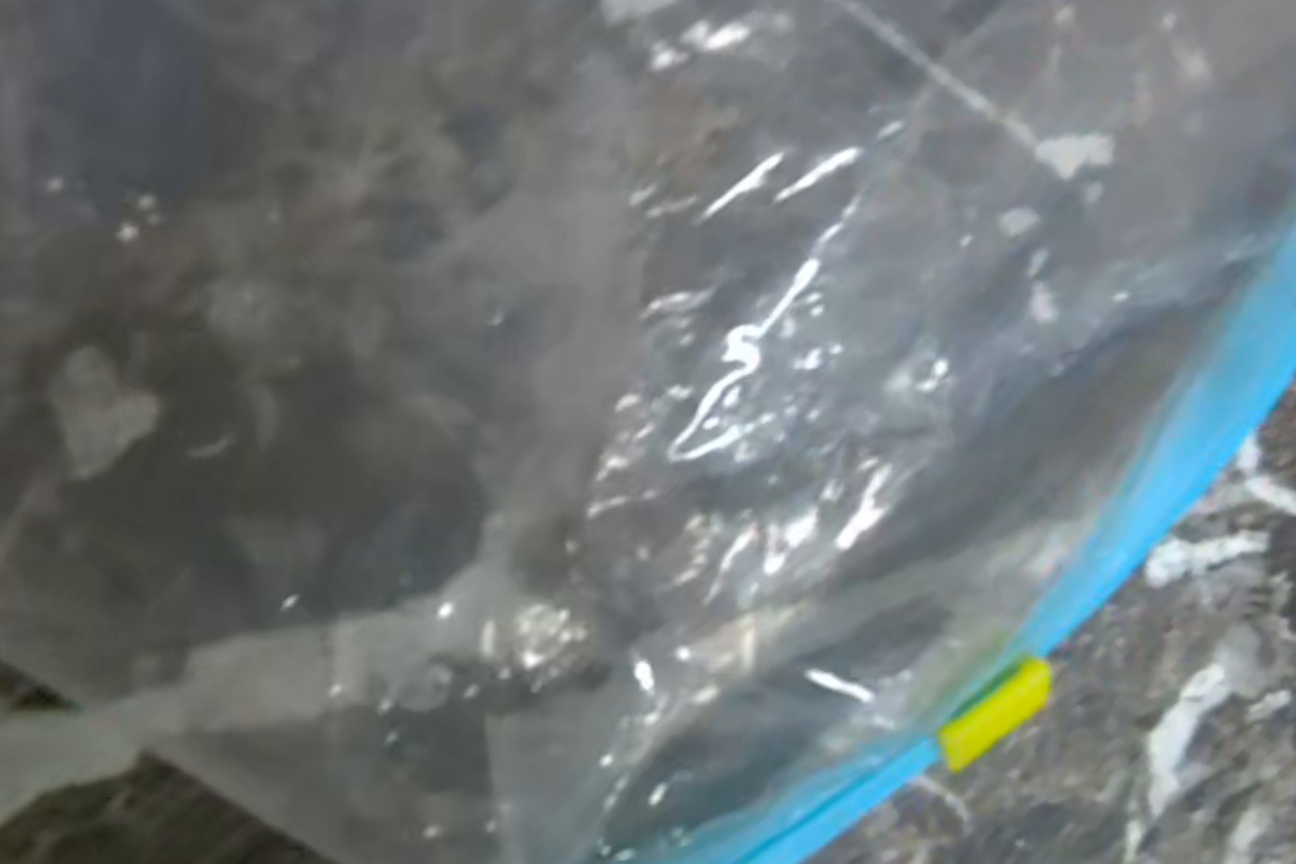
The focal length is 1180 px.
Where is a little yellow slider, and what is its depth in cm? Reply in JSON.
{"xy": [992, 708], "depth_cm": 12.7}
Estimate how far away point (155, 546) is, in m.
0.11
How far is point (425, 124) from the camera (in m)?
0.11
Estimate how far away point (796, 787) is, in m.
0.13
